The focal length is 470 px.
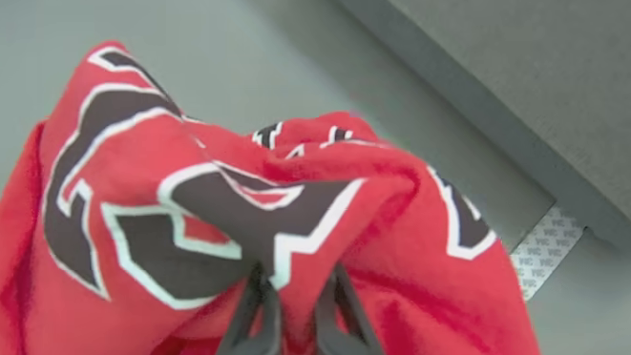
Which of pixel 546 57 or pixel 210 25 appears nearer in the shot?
pixel 546 57

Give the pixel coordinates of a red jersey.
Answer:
(77, 322)

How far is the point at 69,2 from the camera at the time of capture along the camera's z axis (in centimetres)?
55.4

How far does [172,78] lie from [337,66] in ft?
0.624

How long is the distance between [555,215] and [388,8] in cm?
27.8

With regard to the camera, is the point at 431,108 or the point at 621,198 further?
the point at 431,108

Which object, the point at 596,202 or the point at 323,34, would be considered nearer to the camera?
the point at 596,202

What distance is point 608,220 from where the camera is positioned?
1.298ft

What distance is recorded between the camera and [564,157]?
1.274 ft

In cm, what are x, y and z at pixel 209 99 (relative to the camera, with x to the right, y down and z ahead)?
(-11.6, -8.5, 51.7)

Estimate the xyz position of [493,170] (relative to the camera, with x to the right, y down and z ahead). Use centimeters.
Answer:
(19.5, -0.7, 52.5)

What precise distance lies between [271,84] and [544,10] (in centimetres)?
28.8

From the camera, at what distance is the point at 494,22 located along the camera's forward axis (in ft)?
1.222

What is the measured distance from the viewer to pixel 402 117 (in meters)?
0.542

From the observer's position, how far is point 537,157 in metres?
0.412

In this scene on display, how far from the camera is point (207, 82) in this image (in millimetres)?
529

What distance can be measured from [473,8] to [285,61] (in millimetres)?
238

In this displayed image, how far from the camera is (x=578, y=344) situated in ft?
1.456
